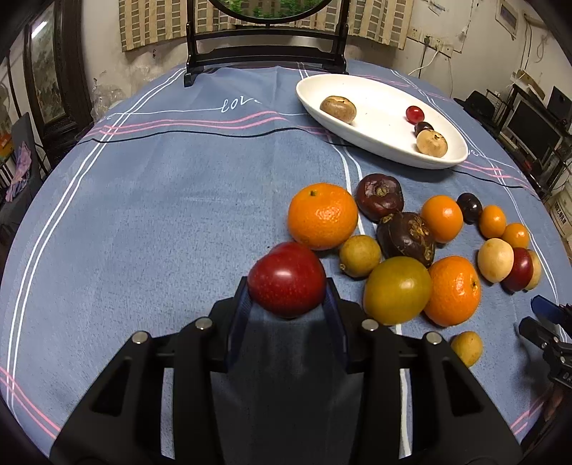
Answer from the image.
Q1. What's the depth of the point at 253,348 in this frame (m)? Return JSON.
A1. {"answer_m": 0.105}

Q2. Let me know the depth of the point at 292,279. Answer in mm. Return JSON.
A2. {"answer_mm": 96}

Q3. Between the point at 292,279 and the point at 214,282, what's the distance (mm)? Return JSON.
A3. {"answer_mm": 57}

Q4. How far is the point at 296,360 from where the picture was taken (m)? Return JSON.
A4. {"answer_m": 0.103}

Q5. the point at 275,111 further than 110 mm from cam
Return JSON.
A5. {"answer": true}

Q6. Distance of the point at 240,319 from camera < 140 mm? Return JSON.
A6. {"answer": true}

